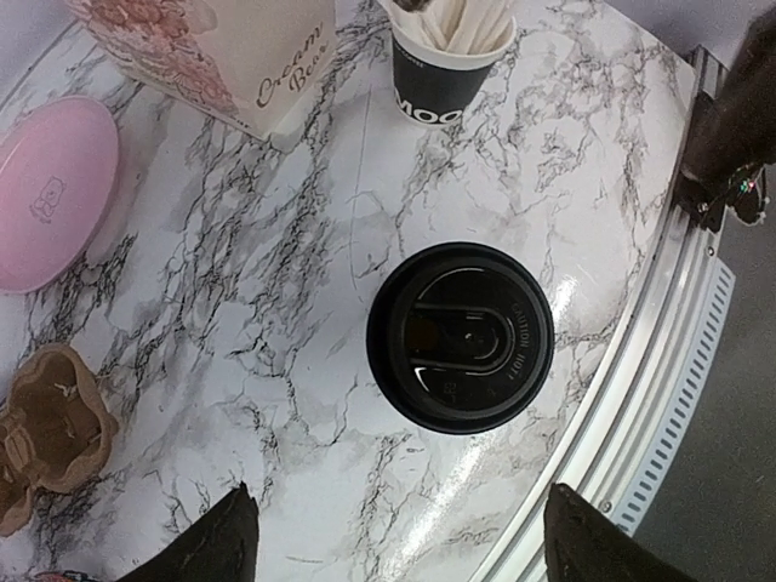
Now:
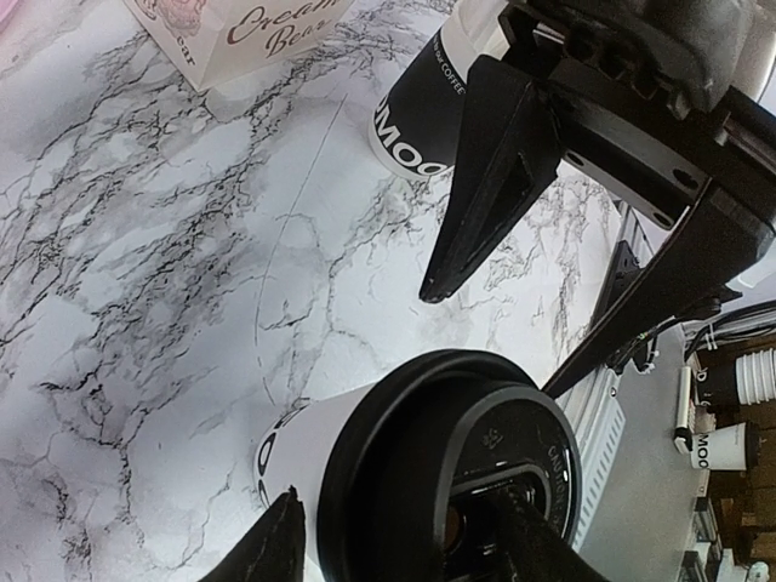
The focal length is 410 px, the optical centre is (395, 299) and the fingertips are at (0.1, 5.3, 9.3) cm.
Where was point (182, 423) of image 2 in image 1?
[320, 351]
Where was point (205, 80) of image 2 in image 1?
[263, 131]
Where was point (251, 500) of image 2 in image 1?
[373, 391]
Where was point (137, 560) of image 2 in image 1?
[306, 443]
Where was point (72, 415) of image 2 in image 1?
[252, 365]
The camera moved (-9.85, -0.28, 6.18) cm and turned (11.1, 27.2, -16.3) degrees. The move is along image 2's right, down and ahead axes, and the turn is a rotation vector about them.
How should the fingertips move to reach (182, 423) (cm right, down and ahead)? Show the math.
Same point in image 1: (320, 351)
Lens distortion: too large to triangulate
Estimated depth ~ 16.0 cm
Right of the camera ~ -9.5 cm
Down from the camera ~ 5.5 cm
Offset = (right, down, depth) - fingertips = (-9.5, 5.5, 16.0) - (0.1, 5.3, 9.3) = (-9.6, 0.2, 6.7) cm
Is that point where the fingertips would close? no
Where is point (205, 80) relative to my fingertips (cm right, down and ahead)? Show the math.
Same point in image 1: (263, 131)
Lens distortion: too large to triangulate
Estimated depth ~ 19.3 cm
Right of the camera ~ -10.8 cm
Down from the camera ~ -12.4 cm
Offset = (right, down, depth) - fingertips = (-10.8, -12.4, 19.3) - (0.1, 5.3, 9.3) = (-10.9, -17.7, 10.0) cm
Is that point where the fingertips would close? no
